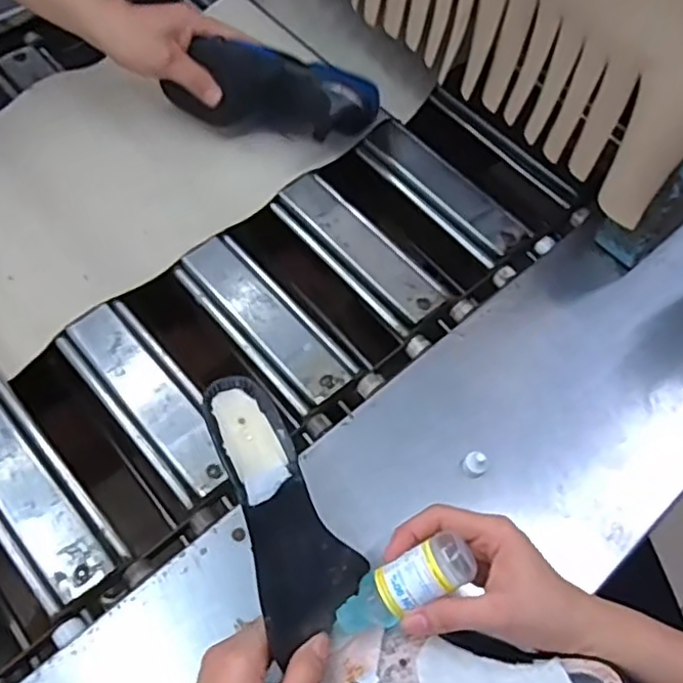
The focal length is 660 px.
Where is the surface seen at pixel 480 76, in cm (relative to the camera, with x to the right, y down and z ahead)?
(13.5, -25.6, 65.5)

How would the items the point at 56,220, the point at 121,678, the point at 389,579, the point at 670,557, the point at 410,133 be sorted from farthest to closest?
the point at 670,557
the point at 410,133
the point at 56,220
the point at 121,678
the point at 389,579

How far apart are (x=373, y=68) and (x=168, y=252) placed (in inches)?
15.29

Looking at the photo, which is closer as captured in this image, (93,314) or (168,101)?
(93,314)

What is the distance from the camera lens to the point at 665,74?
521 millimetres

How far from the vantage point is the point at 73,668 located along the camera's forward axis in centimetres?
46.1

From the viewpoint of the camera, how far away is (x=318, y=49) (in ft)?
2.995

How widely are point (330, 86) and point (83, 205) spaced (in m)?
0.287

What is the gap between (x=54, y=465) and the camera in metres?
0.575

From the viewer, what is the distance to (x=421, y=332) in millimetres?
664

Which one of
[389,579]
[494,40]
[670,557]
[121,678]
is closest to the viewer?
[389,579]

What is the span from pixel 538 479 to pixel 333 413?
193mm

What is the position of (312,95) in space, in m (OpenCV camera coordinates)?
(-0.030, -0.254, 0.704)

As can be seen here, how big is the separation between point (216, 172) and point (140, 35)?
146 millimetres

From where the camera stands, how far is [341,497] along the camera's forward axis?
0.538 m

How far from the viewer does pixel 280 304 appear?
67.4 centimetres

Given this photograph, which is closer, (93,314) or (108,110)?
(93,314)

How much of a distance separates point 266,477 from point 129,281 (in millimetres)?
352

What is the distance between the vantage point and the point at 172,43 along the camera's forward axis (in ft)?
2.245

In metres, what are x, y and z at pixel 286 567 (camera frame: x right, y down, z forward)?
(-0.033, 0.135, 0.387)

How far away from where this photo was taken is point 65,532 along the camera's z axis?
54.0cm

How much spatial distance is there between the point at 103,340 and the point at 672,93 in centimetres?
53.3

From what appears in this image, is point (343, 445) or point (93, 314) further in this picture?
point (93, 314)
